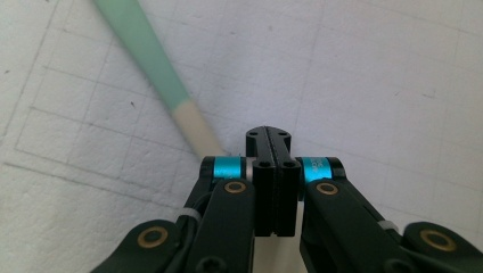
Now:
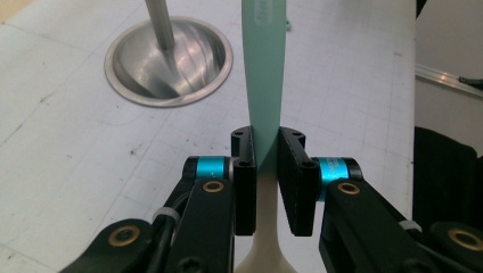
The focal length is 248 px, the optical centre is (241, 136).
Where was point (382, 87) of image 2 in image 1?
out of view
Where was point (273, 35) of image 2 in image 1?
moved
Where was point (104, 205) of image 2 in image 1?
[27, 46]
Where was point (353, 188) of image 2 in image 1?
on the gripper
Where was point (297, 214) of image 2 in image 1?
on the gripper
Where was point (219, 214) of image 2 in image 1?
on the gripper
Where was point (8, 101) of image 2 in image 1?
out of view
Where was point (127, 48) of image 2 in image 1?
out of view
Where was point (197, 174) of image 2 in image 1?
on the gripper
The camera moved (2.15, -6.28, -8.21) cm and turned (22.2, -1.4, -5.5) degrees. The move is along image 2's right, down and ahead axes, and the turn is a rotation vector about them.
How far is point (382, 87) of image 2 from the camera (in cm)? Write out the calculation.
In image 1: out of view, so can't triangulate
Depth ≈ 29.5 cm
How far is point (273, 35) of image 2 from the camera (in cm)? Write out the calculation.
In image 1: it moved, so can't triangulate
Depth ≈ 8.6 cm
